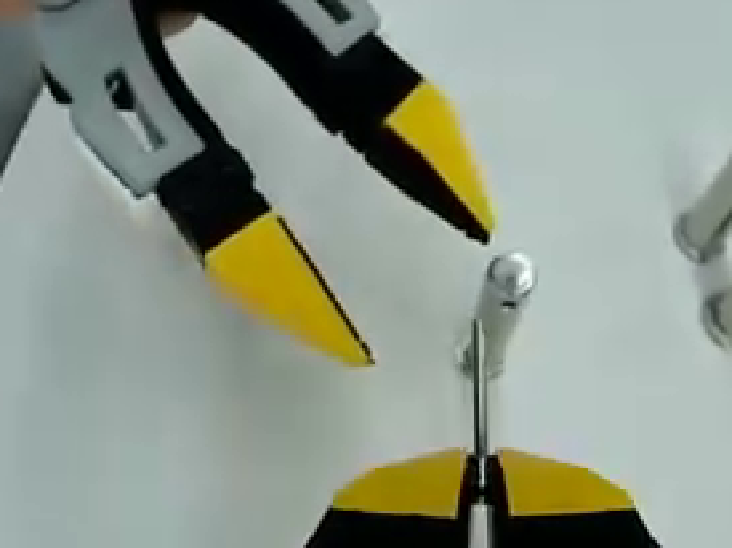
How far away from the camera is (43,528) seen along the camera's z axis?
171 millimetres

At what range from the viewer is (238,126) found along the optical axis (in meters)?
0.260

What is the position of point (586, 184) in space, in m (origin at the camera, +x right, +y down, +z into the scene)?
(0.098, -0.039, 0.236)

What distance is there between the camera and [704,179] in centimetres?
23.5

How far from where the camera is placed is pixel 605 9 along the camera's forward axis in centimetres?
30.4

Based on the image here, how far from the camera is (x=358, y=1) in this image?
0.155m

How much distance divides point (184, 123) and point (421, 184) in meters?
0.069

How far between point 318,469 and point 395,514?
10.2 cm

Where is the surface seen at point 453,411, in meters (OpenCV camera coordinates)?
(0.029, 0.048, 0.190)

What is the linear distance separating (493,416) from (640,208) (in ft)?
0.384

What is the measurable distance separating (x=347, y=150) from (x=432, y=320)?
9.0cm

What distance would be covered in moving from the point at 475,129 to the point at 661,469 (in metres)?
0.170

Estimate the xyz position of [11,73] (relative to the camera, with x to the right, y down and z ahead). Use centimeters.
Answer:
(-22.3, -11.1, 28.1)

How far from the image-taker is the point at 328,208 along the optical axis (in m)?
0.235

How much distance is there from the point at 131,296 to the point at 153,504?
0.083 meters

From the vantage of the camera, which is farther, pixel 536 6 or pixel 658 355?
pixel 536 6

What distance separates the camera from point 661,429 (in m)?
0.180

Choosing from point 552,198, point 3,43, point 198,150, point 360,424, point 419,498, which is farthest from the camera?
point 3,43

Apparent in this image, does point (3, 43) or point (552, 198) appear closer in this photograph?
point (552, 198)

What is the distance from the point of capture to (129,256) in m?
0.227

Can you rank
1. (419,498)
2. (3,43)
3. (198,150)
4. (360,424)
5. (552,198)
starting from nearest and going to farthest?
(419,498), (198,150), (360,424), (552,198), (3,43)

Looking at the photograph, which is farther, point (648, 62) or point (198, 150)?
point (648, 62)

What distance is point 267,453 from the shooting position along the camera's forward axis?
0.186m
